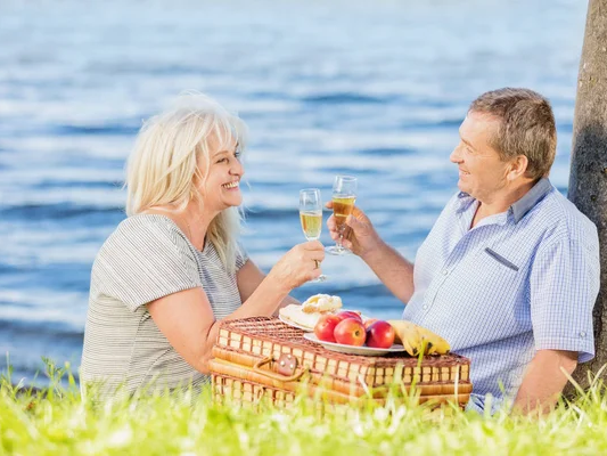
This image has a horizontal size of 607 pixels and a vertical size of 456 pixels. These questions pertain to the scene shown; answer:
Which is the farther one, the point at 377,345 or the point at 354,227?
the point at 354,227

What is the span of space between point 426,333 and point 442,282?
66.2 inches

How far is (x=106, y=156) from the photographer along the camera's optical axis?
34.5m

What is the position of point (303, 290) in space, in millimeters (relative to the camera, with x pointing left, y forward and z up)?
(0, 22147, -640)

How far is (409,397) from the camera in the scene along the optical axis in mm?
6991

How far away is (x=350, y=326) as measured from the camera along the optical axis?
7.34 metres

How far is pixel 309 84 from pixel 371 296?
86.2 feet

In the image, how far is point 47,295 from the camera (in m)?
21.6

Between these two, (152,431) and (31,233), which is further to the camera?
(31,233)

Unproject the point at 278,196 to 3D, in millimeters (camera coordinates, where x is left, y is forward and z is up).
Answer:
(345, 29590, 431)

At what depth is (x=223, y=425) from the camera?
6406mm

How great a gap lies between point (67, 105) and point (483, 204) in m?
34.4

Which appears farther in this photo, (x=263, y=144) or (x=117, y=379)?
(x=263, y=144)

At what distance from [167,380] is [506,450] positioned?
3.34m

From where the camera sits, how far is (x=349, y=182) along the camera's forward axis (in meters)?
9.34

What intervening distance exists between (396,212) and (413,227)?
1.19m

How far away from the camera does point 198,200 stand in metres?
9.53

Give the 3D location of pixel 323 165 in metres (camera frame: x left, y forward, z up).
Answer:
(-0.32, 34.01, 0.98)

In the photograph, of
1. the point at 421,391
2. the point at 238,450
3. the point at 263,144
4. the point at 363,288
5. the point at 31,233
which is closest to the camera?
the point at 238,450

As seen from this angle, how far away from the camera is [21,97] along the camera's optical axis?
45.2m

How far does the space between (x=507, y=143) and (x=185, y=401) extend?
233 cm

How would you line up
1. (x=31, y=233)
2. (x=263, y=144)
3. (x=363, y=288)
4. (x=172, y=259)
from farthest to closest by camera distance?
(x=263, y=144) > (x=31, y=233) > (x=363, y=288) > (x=172, y=259)

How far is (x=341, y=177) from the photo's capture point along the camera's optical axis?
933cm
